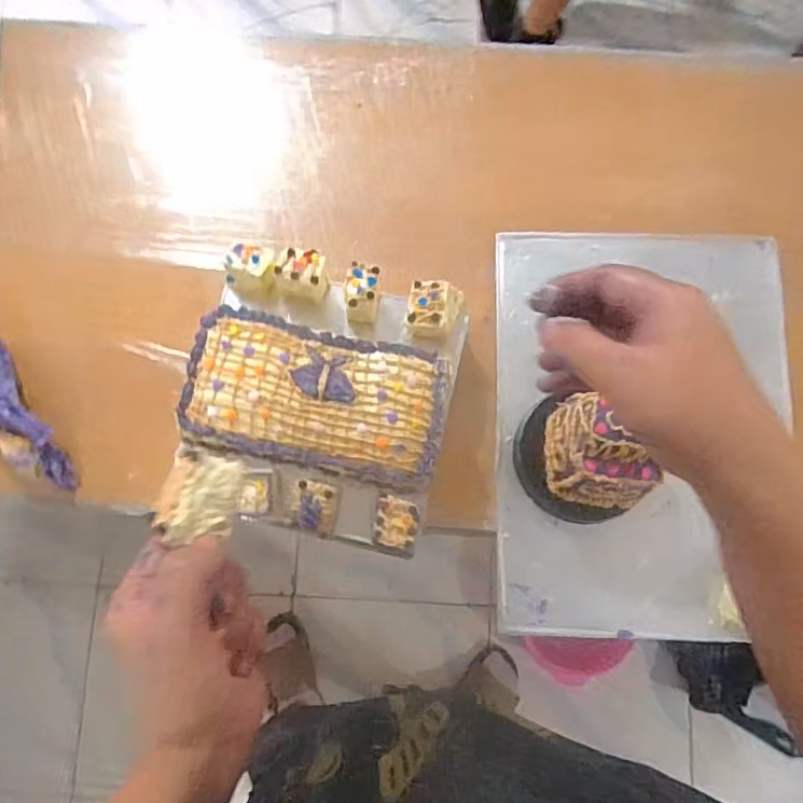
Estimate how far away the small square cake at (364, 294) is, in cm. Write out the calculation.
Opposite edges: (363, 264), (360, 325)
Actual size ≈ 4.9 cm
Size in the image = √((363 - 360)² + (325 - 264)²) = 61 px
Focal length ≈ 610 px
Depth = focal length × actual size / size in the image = 610 × 4.9 / 61 = 49.0 cm
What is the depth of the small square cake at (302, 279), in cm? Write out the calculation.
Opposite edges: (301, 248), (301, 302)
Actual size ≈ 4.2 cm
Size in the image = 302 - 248 = 54 px
Depth = focal length × actual size / size in the image = 610 × 4.2 / 54 = 47.4 cm
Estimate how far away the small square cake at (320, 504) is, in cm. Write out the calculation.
Opposite edges: (317, 480), (317, 535)
Actual size ≈ 4.1 cm
Size in the image = 535 - 480 = 55 px
Depth = focal length × actual size / size in the image = 610 × 4.1 / 55 = 45.5 cm
